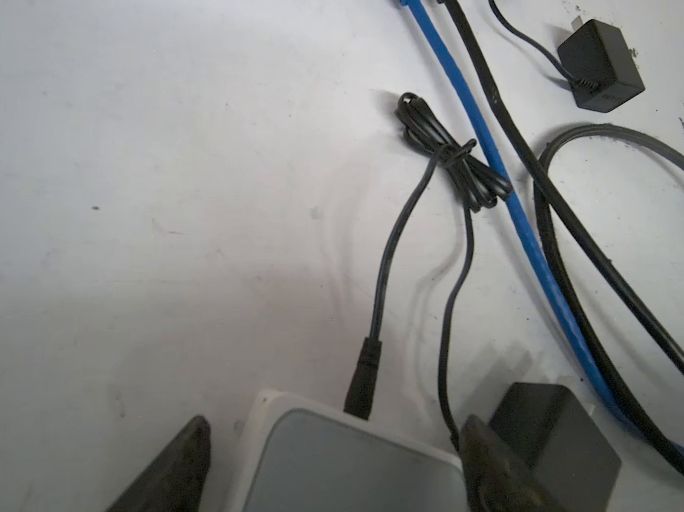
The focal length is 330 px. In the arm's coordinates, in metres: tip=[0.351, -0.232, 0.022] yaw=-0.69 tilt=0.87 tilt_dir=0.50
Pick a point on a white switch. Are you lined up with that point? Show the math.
White switch: at (350, 481)
Going straight down, the gripper lands at: (331, 433)
Error right in the picture ≈ 0.001 m
Error up in the picture ≈ -0.009 m
Picture right, in the arm's axes = (cos(yaw), sin(yaw)) = (cos(-0.69), sin(-0.69)) = (0.771, -0.637)
Picture up, in the arm's axes = (-sin(yaw), cos(yaw)) = (0.637, 0.771)
Move = error right × picture right + error up × picture up = 0.001 × (0.771, -0.637) + (-0.009) × (0.637, 0.771) = (-0.005, -0.008) m
Goal = tip + move = (0.351, -0.232) + (-0.005, -0.008) = (0.346, -0.240) m
Distance to move = √((-0.005)² + (-0.008)²) = 0.009 m
Lined up (within 0.02 m)? 0.009 < 0.02, so yes
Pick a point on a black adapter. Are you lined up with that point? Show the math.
Black adapter: at (551, 429)
Going straight down, the gripper lands at: (331, 433)
Error right in the picture ≈ 0.080 m
Error up in the picture ≈ -0.004 m
Picture right, in the arm's axes = (cos(yaw), sin(yaw)) = (cos(-0.69), sin(-0.69)) = (0.771, -0.637)
Picture up, in the arm's axes = (-sin(yaw), cos(yaw)) = (0.637, 0.771)
Move = error right × picture right + error up × picture up = 0.080 × (0.771, -0.637) + (-0.004) × (0.637, 0.771) = (0.059, -0.054) m
Goal = tip + move = (0.351, -0.232) + (0.059, -0.054) = (0.410, -0.286) m
Distance to move = √(0.059² + (-0.054)²) = 0.080 m
Lined up (within 0.02 m)? 0.080 ≥ 0.02, so no
